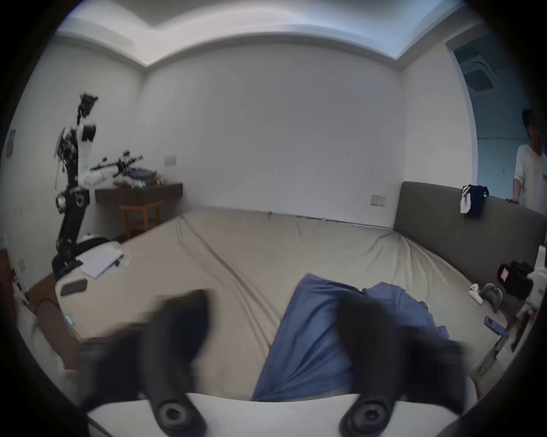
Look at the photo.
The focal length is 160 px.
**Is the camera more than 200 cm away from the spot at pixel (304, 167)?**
no

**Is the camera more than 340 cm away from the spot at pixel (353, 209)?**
no

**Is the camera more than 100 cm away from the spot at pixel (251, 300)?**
no

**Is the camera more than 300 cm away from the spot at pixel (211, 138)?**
no

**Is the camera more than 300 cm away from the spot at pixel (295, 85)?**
no

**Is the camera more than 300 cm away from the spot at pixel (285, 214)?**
no

